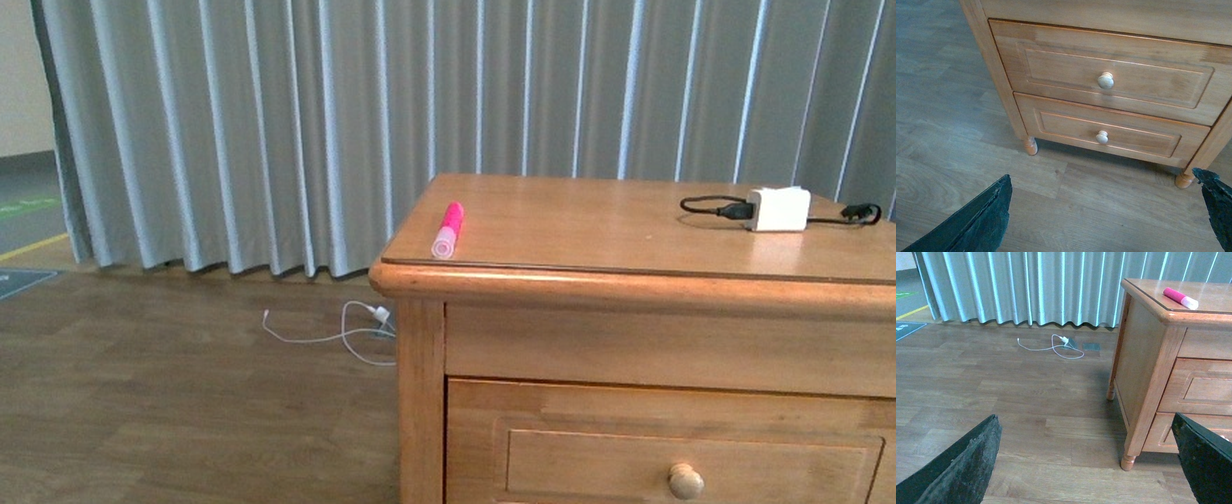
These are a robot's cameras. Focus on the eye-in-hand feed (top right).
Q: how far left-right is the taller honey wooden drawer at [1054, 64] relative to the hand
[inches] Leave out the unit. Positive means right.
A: -2.2
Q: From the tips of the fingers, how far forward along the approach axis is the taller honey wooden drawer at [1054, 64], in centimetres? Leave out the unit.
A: 30.3
